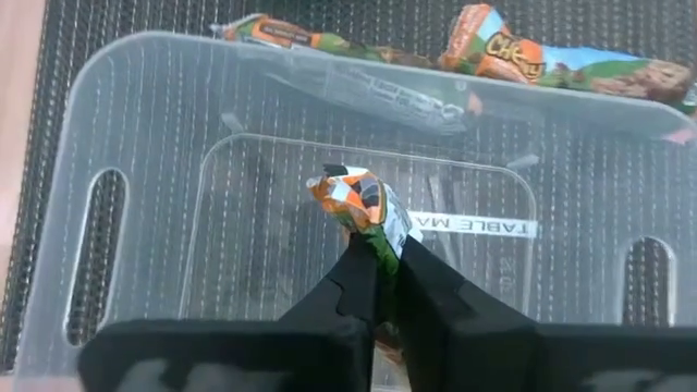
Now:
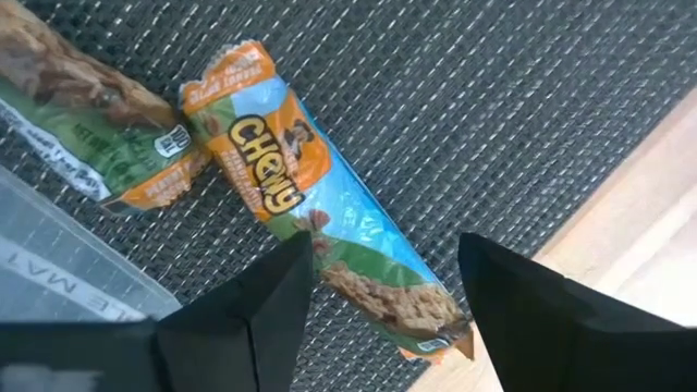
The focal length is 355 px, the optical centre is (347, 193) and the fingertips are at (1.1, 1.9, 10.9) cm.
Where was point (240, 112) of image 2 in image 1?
[486, 38]
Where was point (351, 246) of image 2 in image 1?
[594, 67]
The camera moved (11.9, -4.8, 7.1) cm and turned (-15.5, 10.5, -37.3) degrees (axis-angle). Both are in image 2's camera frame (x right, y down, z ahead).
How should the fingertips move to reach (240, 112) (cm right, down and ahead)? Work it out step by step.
Same point in image 1: (486, 38)
Lens distortion: small
Corrected for the turn = (486, 38) rotated by (15.5, -10.5, 37.3) degrees = (528, 41)
Parallax in x = 528 - 240 = 288 px
Pixels from centre = 528 - 347 = 181 px
Depth = (focal length * move right - pixels from centre * move ahead) / parallax = (355 * 11.9 - 181 * 7.1) / 288 = (4224.5 - 1285.1) / 288 = 2939.4 / 288 = 10.2 cm
Right of the camera = (x - centre x) * depth / focal length = (240 - 347) * 10.2 / 355 = -3.1 cm
Down from the camera = (y - centre y) * depth / focal length = (112 - 193) * 10.2 / 355 = -2.3 cm
Offset = (right, down, depth) - fingertips = (-3.1, -2.3, 10.2) - (1.1, 1.9, 10.9) = (-4.2, -4.2, -0.7) cm
Between the fingers? no
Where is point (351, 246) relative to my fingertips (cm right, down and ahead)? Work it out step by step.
Same point in image 1: (594, 67)
Lens distortion: small
Corrected for the turn = (594, 67) rotated by (15.5, -10.5, 37.3) degrees = (575, 133)
Parallax in x = 575 - 351 = 224 px
Pixels from centre = 575 - 347 = 228 px
Depth = (focal length * move right - pixels from centre * move ahead) / parallax = (355 * 11.9 - 228 * 7.1) / 224 = (4224.5 - 1618.8) / 224 = 2605.7 / 224 = 11.6 cm
Right of the camera = (x - centre x) * depth / focal length = (351 - 347) * 11.6 / 355 = 0.1 cm
Down from the camera = (y - centre y) * depth / focal length = (246 - 193) * 11.6 / 355 = 1.7 cm
Offset = (right, down, depth) - fingertips = (0.1, 1.7, 11.6) - (1.1, 1.9, 10.9) = (-1.0, -0.2, 0.7) cm
Between the fingers? maybe
